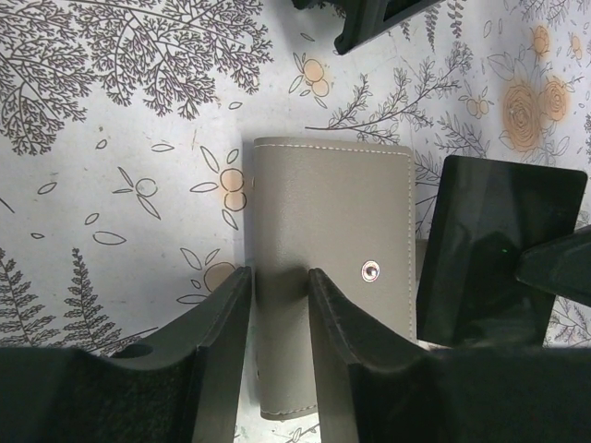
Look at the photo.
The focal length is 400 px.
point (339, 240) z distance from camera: 15.5 cm
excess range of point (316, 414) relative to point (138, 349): 9.3 cm
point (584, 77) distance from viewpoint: 28.7 cm
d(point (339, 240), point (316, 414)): 7.6 cm
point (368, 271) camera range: 16.0 cm
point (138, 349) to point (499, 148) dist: 22.8 cm
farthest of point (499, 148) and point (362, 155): point (499, 148)
